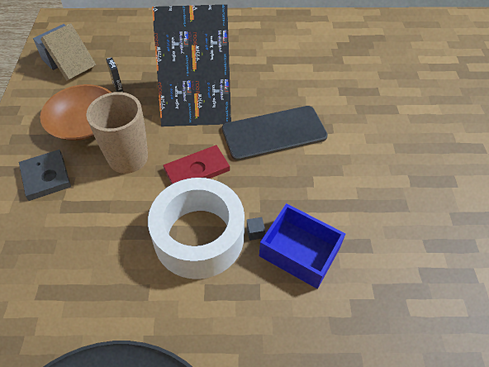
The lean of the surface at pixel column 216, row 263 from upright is 0 degrees.
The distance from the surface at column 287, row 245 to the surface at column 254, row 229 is 0.045 metres.
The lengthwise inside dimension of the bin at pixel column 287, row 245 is 0.070 metres.
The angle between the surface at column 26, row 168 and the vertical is 90 degrees.
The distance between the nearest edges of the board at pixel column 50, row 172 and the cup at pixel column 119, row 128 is 0.054 metres.
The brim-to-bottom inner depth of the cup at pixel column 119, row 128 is 0.091 metres.
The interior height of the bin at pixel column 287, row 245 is 0.032 metres.
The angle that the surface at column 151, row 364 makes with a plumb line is 70 degrees.
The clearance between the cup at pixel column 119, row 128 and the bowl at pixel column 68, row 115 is 0.016 metres.
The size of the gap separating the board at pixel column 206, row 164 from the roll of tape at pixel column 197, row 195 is 0.019 metres.
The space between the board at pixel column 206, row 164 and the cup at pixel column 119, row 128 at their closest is 0.027 metres.
